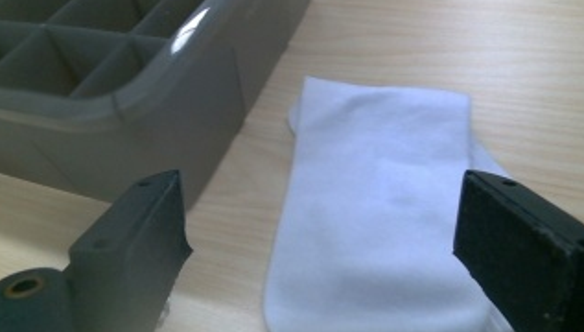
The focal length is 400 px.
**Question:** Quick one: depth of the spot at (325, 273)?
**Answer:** 6.0 inches.

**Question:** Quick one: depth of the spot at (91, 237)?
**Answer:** 2.7 inches.

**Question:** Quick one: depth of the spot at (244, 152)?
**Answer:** 8.3 inches.

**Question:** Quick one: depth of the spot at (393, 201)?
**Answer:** 6.7 inches.

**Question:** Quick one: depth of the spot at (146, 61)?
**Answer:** 8.2 inches.

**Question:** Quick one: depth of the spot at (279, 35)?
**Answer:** 9.7 inches.

